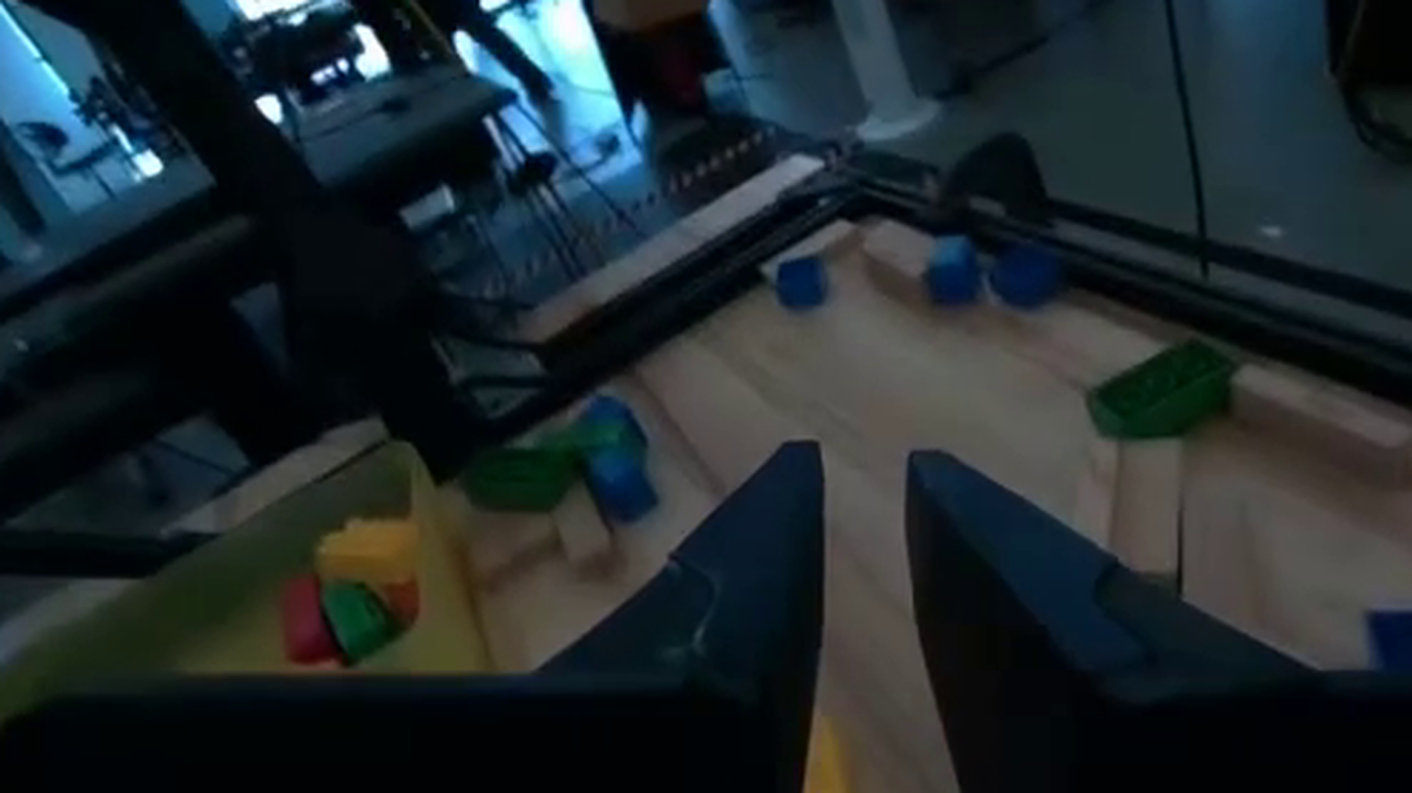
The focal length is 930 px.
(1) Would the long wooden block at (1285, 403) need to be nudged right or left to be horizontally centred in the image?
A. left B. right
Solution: A.
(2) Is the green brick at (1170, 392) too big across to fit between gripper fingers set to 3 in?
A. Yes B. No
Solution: B.
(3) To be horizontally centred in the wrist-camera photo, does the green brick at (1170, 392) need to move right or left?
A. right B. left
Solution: B.
